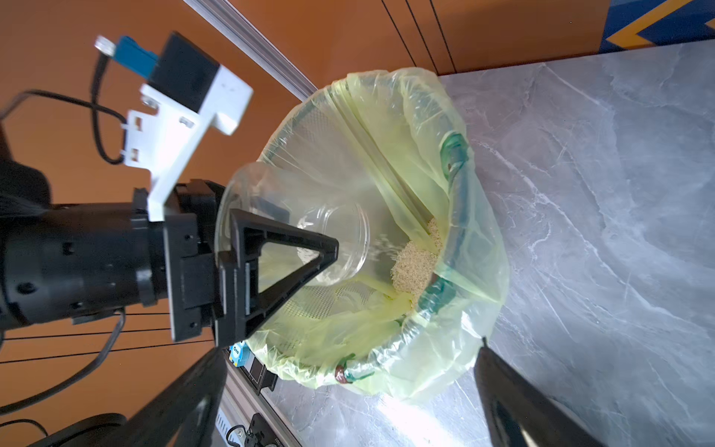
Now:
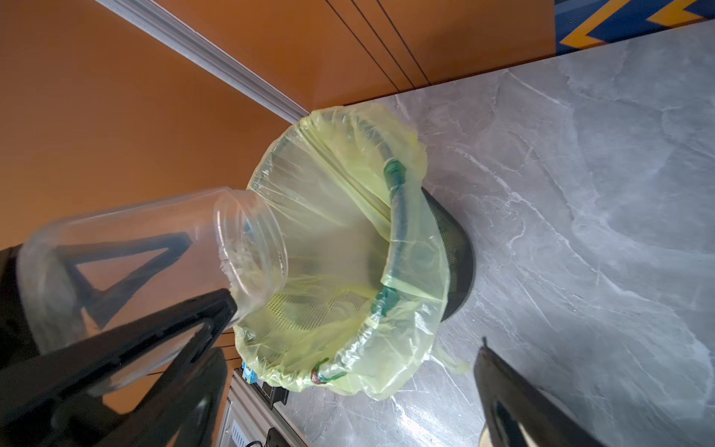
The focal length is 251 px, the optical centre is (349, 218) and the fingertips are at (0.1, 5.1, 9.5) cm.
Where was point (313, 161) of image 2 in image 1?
[339, 133]
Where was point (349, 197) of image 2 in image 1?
[370, 178]
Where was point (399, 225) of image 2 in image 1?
[462, 208]
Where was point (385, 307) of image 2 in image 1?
[439, 303]
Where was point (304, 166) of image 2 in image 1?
[326, 138]
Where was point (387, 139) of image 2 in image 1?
[446, 109]
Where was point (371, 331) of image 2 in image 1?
[419, 329]
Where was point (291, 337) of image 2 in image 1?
[301, 325]
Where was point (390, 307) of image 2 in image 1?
[444, 303]
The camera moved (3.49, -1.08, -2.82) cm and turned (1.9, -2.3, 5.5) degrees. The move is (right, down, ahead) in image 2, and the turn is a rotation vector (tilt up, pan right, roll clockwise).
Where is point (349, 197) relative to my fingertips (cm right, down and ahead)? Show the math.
In image 1: (370, 178)
Lens distortion: small
With the camera's turn undone = (370, 178) rotated by (-1.9, 2.3, -5.5) degrees = (377, 184)
Parallax in x = 377 - 349 = 28 px
Pixels from centre = 377 - 349 = 28 px
Depth = (focal length * move right - pixels from centre * move ahead) / parallax = (251 * 3.49 - 28 * (-2.82)) / 28 = (875.99 - (-78.96)) / 28 = 954.95 / 28 = 34.1 cm
Right of the camera ~ -0.1 cm
Down from the camera ~ -2.7 cm
Offset = (right, down, depth) - fingertips = (-0.1, -2.7, 34.1) - (0.1, 5.1, 9.5) = (-0.2, -7.8, 24.6) cm
Between the fingers? no
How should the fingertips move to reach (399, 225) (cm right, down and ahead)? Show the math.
In image 1: (462, 208)
Lens distortion: small
With the camera's turn undone = (462, 208) rotated by (-1.9, 2.3, -5.5) degrees = (473, 205)
Parallax in x = 473 - 399 = 74 px
Pixels from centre = 473 - 349 = 124 px
Depth = (focal length * move right - pixels from centre * move ahead) / parallax = (251 * 3.49 - 124 * (-2.82)) / 74 = (875.99 - (-349.68)) / 74 = 1225.67 / 74 = 16.6 cm
Right of the camera = (x - centre x) * depth / focal length = (399 - 349) * 16.6 / 251 = 3.3 cm
Down from the camera = (y - centre y) * depth / focal length = (225 - 218) * 16.6 / 251 = 0.5 cm
Offset = (right, down, depth) - fingertips = (3.3, 0.5, 16.6) - (0.1, 5.1, 9.5) = (3.2, -4.6, 7.1) cm
Between the fingers? no
